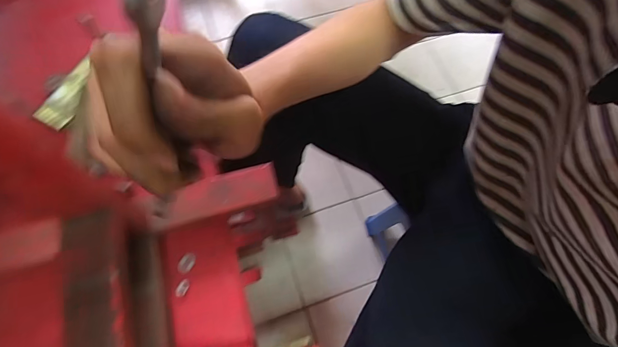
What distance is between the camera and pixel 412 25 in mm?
348

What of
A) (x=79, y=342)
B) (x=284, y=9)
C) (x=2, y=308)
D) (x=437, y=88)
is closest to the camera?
(x=79, y=342)

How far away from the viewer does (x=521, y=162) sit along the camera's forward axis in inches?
15.13

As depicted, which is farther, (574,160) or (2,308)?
(2,308)

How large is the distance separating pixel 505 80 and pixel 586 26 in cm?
7.5

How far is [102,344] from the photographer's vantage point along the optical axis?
23.5 centimetres

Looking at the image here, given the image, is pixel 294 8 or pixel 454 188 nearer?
pixel 454 188

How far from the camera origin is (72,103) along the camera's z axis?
0.42m

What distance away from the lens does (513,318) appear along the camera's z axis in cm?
37.3

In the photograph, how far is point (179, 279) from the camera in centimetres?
35.9

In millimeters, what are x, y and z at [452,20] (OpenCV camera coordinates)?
(130, -138, 327)

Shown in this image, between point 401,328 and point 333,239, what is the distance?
49.3cm

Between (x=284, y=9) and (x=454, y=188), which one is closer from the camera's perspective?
(x=454, y=188)

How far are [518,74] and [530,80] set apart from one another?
1.1cm

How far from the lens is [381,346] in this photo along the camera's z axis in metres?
0.38

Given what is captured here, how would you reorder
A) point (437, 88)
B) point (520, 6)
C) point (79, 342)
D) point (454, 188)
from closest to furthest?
point (79, 342) → point (520, 6) → point (454, 188) → point (437, 88)

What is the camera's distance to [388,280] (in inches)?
17.20

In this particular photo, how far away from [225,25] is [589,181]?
44.41 inches

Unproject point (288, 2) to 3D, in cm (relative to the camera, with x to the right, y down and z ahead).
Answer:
(-7.0, -58.7, 124.1)

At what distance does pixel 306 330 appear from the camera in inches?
30.98

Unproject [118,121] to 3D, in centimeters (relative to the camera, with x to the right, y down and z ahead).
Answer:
(-6.2, -1.7, 11.9)

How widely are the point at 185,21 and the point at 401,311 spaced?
43.81 inches

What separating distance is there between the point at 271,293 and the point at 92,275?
1.890ft
